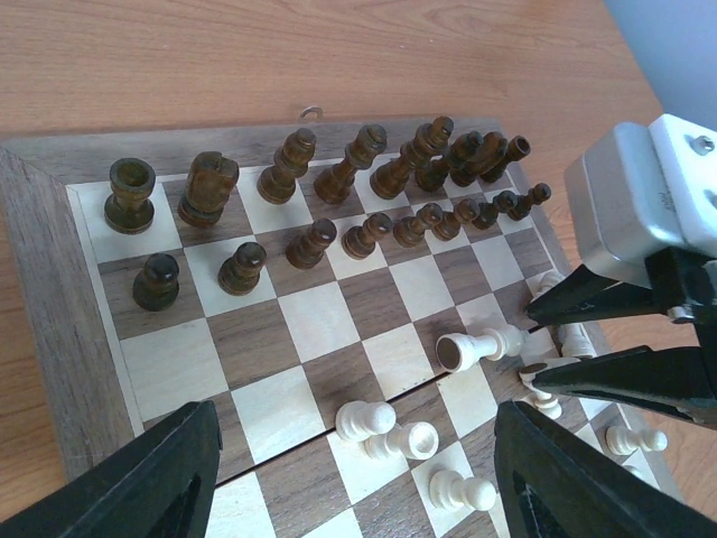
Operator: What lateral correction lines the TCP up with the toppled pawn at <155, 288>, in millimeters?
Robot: To be in line with the toppled pawn at <155, 288>, the fingertips should slide 67 millimeters to the left.
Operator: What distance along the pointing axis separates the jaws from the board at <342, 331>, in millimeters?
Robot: The forward offset of the board at <342, 331> from the gripper's fingertips along the gripper's axis is 93 millimeters.
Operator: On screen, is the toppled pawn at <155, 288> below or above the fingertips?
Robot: The toppled pawn at <155, 288> appears above the fingertips in the photo.
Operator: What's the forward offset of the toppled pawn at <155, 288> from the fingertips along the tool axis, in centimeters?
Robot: Moving straight along its axis, the tool tip reaches the level of the toppled pawn at <155, 288> after 5.7 centimeters.
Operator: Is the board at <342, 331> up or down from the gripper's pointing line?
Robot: In the gripper frame, pointing straight at the board at <342, 331> requires the gripper to move down.
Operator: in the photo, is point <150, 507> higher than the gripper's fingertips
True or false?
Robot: False.
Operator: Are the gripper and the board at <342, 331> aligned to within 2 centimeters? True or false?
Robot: false
